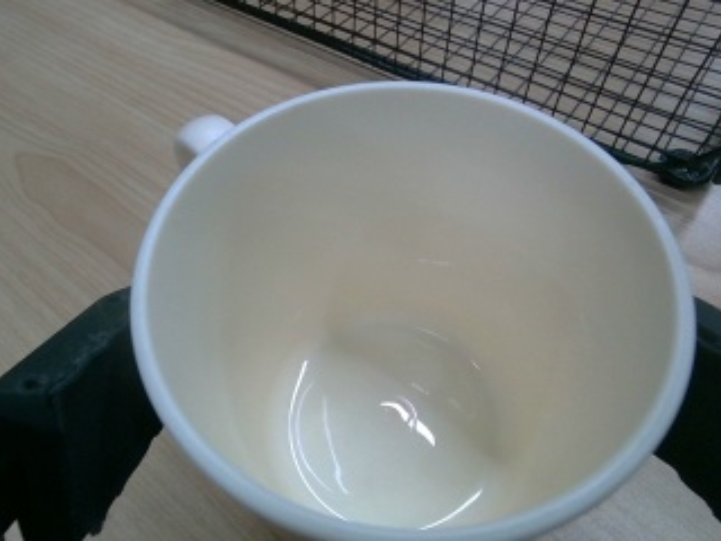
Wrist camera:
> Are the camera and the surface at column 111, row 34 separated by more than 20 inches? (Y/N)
N.
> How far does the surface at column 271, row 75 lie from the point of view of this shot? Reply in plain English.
From the viewpoint of this photo, the surface at column 271, row 75 is 252 millimeters away.
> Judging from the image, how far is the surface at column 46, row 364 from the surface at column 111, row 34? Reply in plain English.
The real-world distance between the surface at column 46, row 364 and the surface at column 111, row 34 is approximately 288 millimeters.
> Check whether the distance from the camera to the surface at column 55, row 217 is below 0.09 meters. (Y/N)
N.
